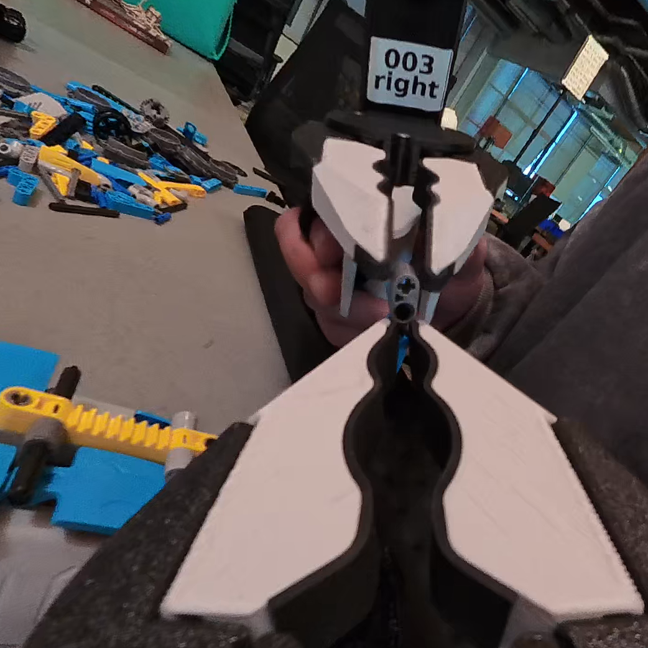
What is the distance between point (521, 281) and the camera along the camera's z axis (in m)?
0.403

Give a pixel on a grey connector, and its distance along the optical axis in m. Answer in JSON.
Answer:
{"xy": [405, 293], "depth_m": 0.137}

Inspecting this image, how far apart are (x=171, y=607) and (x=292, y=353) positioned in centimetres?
28.4

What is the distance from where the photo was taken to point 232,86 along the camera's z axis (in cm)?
328.6

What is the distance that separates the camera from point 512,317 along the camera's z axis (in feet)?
1.264

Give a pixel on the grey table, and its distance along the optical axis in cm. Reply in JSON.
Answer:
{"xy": [106, 291], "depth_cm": 31.7}

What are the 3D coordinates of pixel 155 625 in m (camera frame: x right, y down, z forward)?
(-0.020, 0.037, 0.063)

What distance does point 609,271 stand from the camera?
1.044 ft

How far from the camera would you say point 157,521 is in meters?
0.078

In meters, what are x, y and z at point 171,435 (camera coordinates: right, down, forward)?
(-0.043, 0.033, 0.153)

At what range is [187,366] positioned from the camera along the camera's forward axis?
0.293 m

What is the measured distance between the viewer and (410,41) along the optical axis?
24.1 centimetres

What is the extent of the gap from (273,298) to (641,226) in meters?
0.271

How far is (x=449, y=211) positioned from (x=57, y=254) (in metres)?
0.250

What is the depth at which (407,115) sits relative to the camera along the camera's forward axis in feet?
0.873
